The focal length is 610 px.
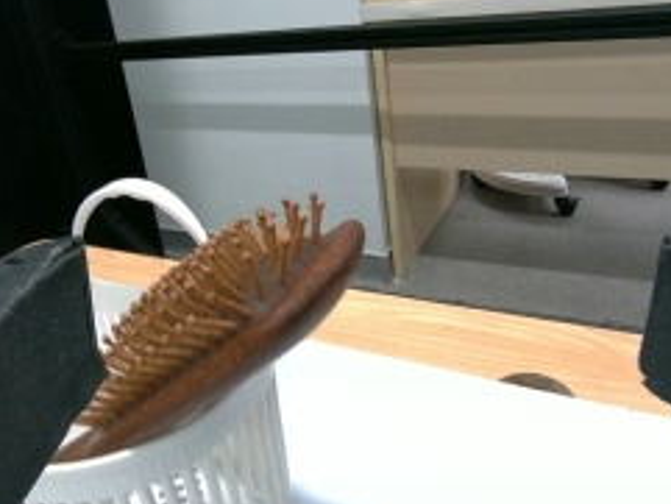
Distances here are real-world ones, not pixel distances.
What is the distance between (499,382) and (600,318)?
3.762ft

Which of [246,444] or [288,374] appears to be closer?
[246,444]

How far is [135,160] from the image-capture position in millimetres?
1490

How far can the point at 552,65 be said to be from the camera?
1222 mm

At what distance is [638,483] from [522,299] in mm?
1236

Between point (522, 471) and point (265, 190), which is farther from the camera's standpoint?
point (265, 190)

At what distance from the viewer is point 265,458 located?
0.836 feet

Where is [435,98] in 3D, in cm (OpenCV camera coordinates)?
(22.6, -34.8, 136.4)

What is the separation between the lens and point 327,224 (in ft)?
5.319

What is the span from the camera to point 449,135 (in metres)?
1.401

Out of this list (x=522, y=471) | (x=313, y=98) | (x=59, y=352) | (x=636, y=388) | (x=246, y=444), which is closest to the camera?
(x=59, y=352)

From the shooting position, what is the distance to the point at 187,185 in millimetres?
1741

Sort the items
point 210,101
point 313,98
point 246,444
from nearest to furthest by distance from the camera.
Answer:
point 246,444 < point 313,98 < point 210,101

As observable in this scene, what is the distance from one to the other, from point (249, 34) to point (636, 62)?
2.436 feet

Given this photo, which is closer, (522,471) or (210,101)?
(522,471)

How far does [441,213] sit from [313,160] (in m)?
0.529

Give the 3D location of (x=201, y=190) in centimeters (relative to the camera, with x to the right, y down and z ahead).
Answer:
(-38.7, -17.9, 173.4)

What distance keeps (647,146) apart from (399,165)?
54.4 cm

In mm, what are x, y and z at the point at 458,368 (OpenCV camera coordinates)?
(79, 76, 401)

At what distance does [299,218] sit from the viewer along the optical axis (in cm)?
19.7

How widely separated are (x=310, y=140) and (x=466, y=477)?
1.286 m

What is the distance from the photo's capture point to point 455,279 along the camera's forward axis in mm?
1590

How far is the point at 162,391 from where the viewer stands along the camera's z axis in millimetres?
190
